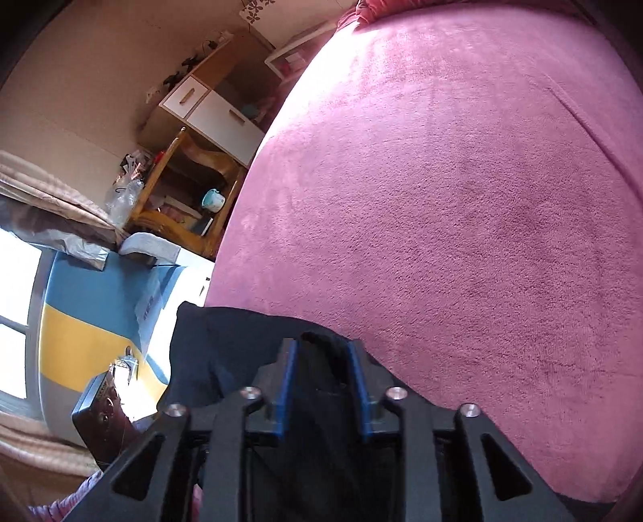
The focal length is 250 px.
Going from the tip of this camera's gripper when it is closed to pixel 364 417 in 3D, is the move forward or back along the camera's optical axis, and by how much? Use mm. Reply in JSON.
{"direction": "back", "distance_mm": 60}

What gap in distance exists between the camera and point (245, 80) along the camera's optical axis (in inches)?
53.74

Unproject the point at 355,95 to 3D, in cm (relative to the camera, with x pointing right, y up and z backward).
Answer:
(5.1, 25.6, -27.0)

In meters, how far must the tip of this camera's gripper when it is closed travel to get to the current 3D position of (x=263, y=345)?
0.080

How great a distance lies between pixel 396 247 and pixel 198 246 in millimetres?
1080

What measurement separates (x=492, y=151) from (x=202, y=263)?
88.8 centimetres

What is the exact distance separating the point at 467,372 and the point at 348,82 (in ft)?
1.351

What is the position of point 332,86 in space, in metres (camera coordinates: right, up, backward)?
(0.023, 0.328, -0.323)

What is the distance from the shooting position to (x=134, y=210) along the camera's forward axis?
79.8cm

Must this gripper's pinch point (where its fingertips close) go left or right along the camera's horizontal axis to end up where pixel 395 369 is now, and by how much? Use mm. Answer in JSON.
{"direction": "right", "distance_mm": 50}

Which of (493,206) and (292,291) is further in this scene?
(292,291)

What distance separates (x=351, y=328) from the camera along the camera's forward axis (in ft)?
0.586

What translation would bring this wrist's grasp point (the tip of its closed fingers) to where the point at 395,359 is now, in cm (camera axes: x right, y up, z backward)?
(5.0, -1.7, -2.6)

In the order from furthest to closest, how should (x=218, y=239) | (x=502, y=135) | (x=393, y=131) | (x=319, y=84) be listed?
(x=218, y=239) > (x=319, y=84) > (x=393, y=131) > (x=502, y=135)

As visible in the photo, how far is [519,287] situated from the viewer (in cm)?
11.2

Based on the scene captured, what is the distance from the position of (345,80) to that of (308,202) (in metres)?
0.263

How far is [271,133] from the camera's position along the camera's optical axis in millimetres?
383

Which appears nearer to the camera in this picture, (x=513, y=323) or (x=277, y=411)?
(x=277, y=411)

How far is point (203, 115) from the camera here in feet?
3.213

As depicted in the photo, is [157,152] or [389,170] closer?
[389,170]

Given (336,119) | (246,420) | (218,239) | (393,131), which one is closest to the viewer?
(246,420)

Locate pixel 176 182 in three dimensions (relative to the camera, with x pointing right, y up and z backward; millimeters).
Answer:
(-868, 594, -1239)

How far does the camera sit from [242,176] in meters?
1.202

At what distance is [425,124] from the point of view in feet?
0.611

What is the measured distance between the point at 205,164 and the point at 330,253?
3.919 feet

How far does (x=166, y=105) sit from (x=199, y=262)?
86.2 cm

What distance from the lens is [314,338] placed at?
156 mm
